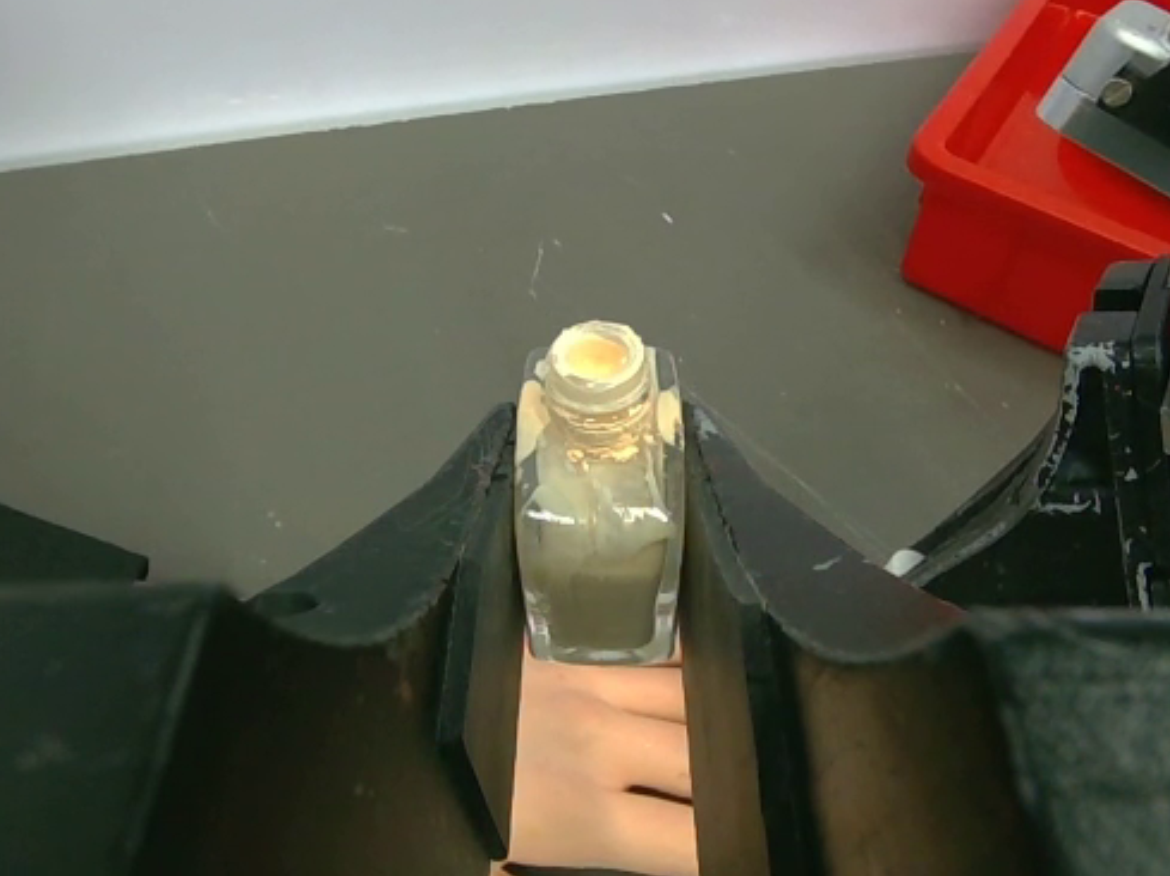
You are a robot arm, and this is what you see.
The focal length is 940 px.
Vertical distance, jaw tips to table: 0.179 meters.
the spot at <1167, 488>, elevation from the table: 0.156 meters.
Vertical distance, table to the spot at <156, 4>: 0.063 meters.
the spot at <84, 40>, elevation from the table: 0.047 meters.
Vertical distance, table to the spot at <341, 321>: 0.000 meters.
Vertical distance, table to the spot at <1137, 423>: 0.165 meters.
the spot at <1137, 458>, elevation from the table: 0.158 meters.
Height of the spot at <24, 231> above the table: 0.000 meters.
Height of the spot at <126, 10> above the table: 0.061 meters.
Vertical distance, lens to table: 0.295 meters.
